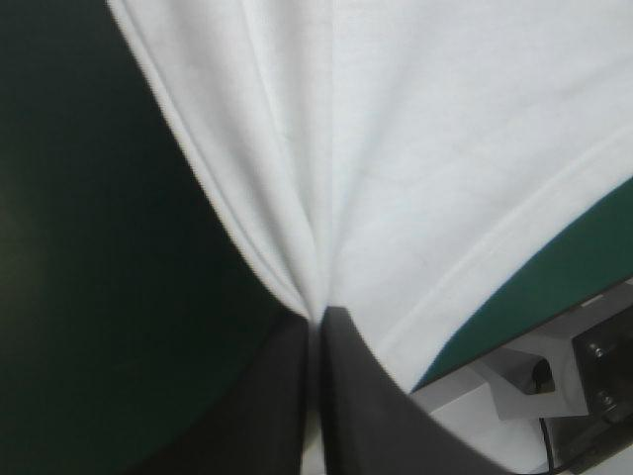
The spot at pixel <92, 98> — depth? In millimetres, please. Maybe 150 millimetres.
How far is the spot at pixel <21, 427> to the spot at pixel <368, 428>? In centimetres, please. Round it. roughly 15 centimetres
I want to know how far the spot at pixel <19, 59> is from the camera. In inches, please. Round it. Somewhere near 6 inches.
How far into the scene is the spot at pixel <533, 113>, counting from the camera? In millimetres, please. It's roughly 204 millimetres from the lens.
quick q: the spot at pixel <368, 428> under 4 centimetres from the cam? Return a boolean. False
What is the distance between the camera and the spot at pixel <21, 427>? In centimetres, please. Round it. Looks like 17 centimetres.
